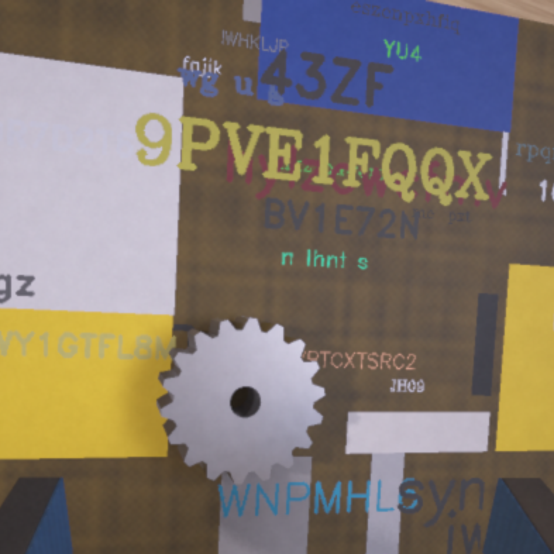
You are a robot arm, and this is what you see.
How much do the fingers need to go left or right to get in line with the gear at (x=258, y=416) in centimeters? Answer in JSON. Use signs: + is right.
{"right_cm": -0.4}
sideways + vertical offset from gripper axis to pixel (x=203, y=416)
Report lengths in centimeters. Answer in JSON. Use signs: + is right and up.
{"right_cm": -1.9, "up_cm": 0.2}
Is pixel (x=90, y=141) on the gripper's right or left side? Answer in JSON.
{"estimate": "left"}
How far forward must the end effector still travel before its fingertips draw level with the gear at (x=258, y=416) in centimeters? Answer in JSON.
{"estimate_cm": 4.3}
